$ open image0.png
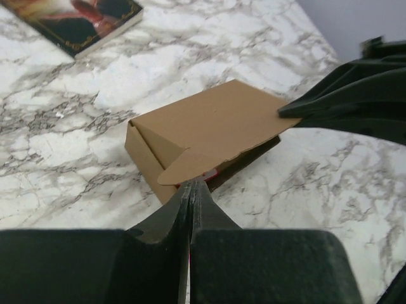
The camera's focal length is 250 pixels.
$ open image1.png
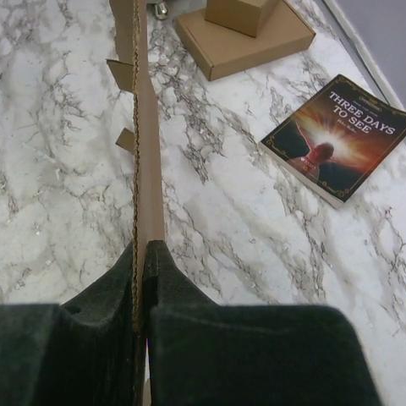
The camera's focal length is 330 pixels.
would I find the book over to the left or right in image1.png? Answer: right
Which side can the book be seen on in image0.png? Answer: left
